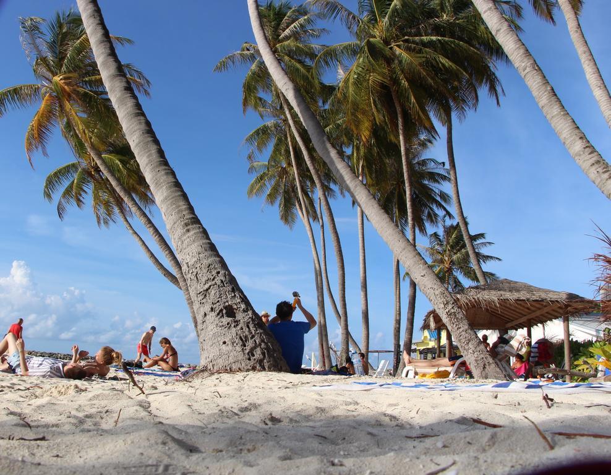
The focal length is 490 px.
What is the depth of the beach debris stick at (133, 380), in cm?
320.9
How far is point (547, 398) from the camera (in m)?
2.713
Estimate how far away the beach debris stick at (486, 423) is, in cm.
231.1
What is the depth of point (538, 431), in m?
1.737
